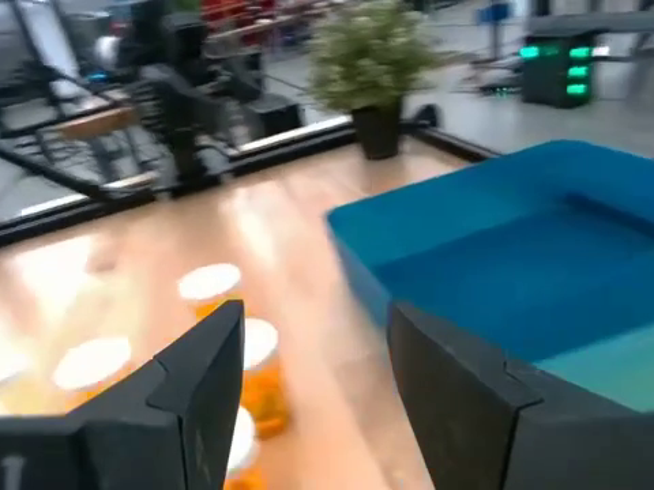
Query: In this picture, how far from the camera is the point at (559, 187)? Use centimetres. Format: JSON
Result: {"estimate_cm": 45.0}
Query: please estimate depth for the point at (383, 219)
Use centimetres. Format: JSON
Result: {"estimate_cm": 41.1}
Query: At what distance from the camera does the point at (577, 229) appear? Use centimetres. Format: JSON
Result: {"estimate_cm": 41.5}
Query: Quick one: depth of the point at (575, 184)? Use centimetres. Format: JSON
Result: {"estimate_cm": 44.2}
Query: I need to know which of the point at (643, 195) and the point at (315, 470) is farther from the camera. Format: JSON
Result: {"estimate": "point at (643, 195)"}
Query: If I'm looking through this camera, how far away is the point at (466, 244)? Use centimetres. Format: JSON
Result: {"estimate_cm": 42.5}
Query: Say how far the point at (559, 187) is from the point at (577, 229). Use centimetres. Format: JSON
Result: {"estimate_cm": 5.5}
